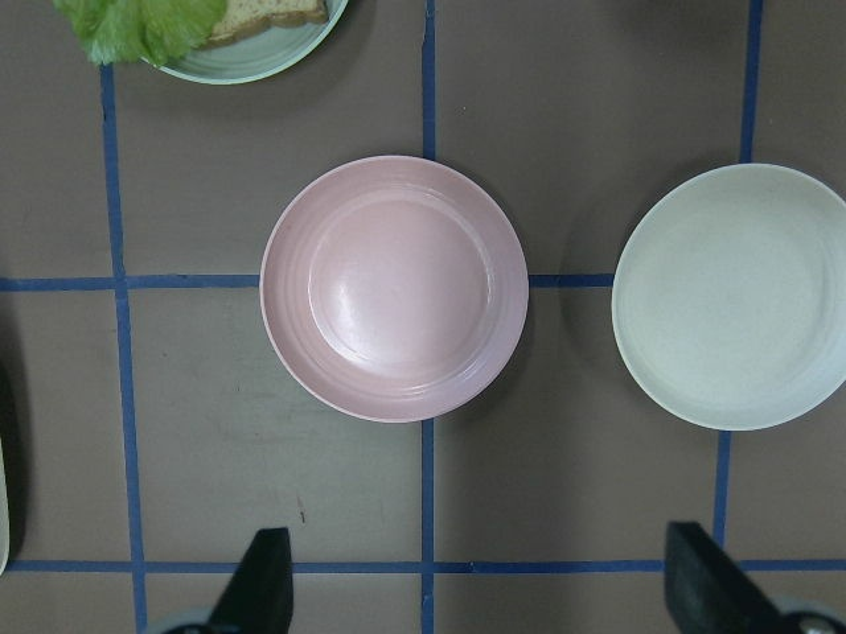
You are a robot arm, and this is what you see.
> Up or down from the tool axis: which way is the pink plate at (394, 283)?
up
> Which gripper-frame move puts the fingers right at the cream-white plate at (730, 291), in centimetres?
right 22.2 / up 4.3 / forward 32.6
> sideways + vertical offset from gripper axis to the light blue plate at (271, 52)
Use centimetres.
left 12.9 / up 22.0
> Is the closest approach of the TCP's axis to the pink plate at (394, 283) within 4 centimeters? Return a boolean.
false
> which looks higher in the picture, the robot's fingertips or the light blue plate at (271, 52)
the light blue plate at (271, 52)
